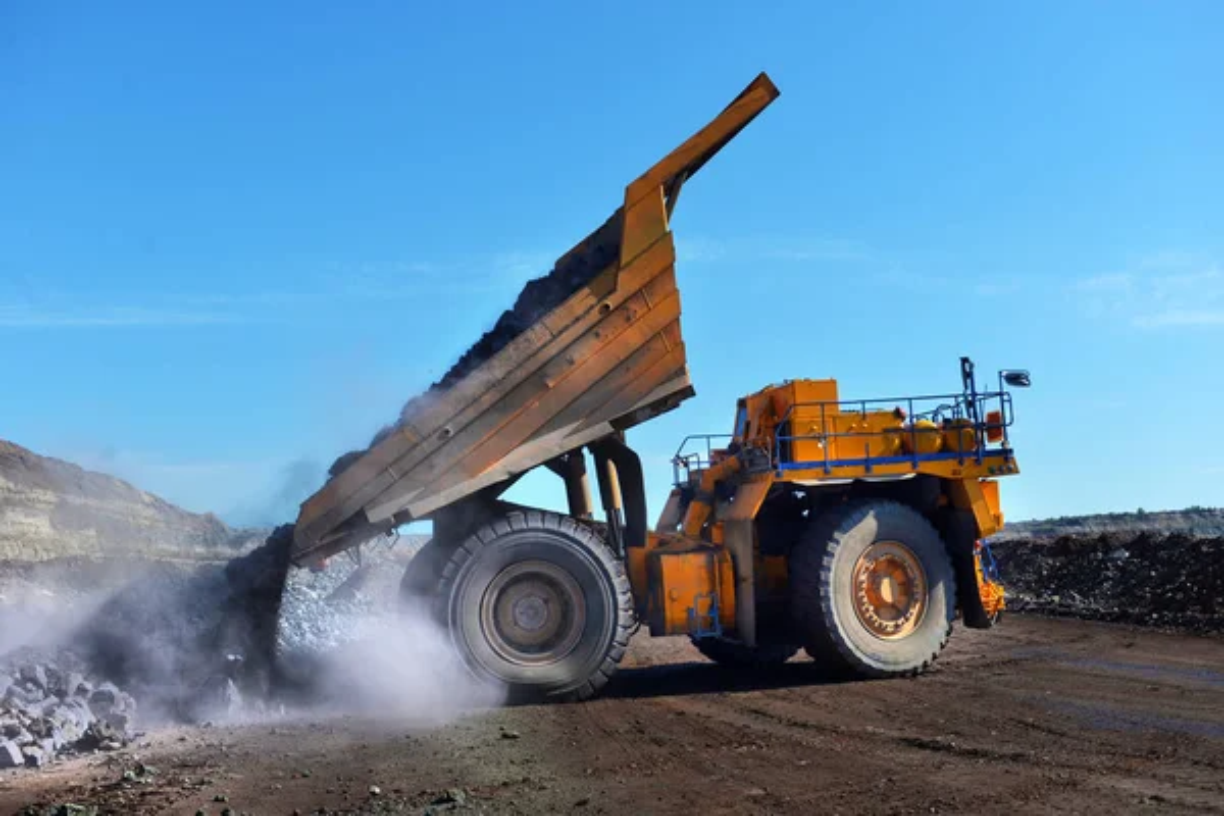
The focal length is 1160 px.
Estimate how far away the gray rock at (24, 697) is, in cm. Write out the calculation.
Endpoints: (0, 695), (42, 696)
True span ≈ 37.3 cm
Apparent span = √((42 − 0)² + (696 − 695)²) = 42 px
Depth = focal length × true span ÷ apparent span = 1160 × 37.3 ÷ 42 = 1030.2 cm
